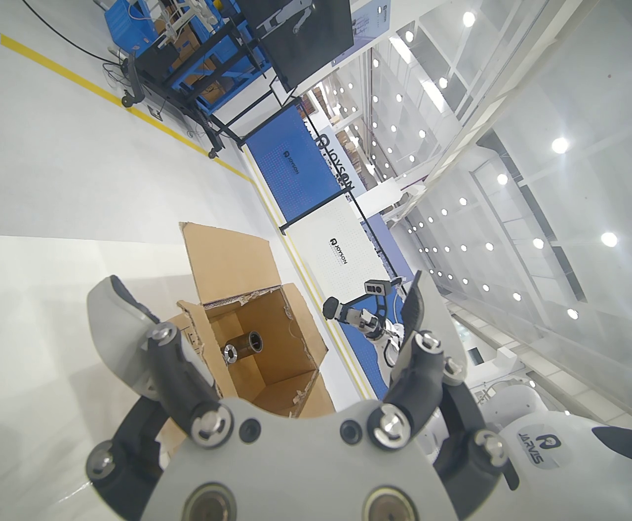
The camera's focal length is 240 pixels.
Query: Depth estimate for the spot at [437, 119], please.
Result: In this image, the depth of the spot at [437, 119] is roughly 4.65 m.
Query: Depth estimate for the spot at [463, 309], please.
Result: In this image, the depth of the spot at [463, 309] is roughly 7.18 m.
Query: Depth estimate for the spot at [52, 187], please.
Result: In this image, the depth of the spot at [52, 187] is roughly 0.93 m.
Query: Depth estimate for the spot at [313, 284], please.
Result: In this image, the depth of the spot at [313, 284] is roughly 3.31 m.
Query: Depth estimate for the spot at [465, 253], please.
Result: In this image, the depth of the spot at [465, 253] is roughly 6.69 m.
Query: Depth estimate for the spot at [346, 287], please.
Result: In this image, the depth of the spot at [346, 287] is roughly 3.18 m.
